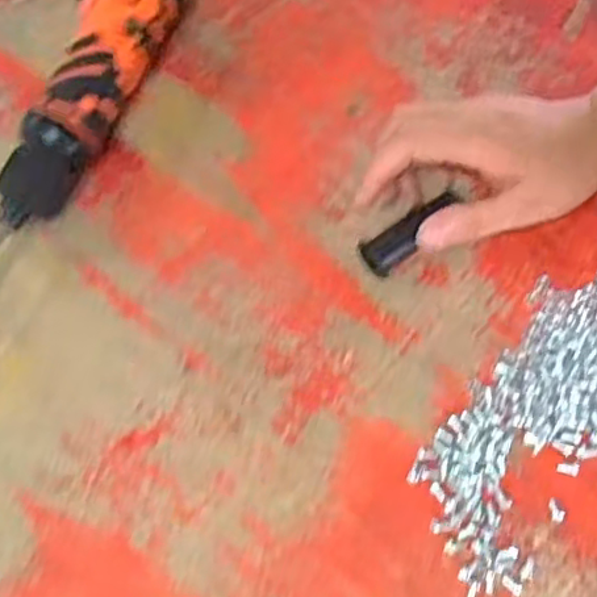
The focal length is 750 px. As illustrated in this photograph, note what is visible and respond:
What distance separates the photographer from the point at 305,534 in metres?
0.378

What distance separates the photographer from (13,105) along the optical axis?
50.4 centimetres

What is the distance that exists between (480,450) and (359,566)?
0.087 m

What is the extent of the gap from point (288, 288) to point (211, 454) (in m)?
0.102

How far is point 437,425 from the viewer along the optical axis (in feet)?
1.279

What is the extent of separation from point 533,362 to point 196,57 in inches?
11.07

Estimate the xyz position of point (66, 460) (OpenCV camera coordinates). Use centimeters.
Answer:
(-12.2, 8.8, 41.1)

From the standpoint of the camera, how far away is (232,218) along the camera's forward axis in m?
0.454

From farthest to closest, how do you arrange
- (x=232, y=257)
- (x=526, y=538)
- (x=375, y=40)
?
(x=375, y=40) > (x=232, y=257) > (x=526, y=538)

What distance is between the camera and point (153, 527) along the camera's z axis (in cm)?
38.8

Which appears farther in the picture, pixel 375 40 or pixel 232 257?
pixel 375 40

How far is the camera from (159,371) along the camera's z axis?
42.3 cm

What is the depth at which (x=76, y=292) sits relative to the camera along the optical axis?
1.464ft

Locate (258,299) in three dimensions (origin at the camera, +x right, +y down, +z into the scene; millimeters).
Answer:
(-21, 2, 433)

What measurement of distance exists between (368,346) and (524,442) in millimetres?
99

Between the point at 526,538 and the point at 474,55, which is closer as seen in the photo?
the point at 526,538

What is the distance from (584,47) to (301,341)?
0.255 meters

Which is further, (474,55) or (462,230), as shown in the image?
(474,55)

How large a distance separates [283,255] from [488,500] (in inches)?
7.06

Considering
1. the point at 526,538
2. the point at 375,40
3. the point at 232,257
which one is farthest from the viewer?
the point at 375,40

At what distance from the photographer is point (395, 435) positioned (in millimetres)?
393

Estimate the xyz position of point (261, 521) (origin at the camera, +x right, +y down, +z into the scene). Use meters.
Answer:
(-0.019, 0.115, 0.382)

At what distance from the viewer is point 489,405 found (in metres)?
0.389
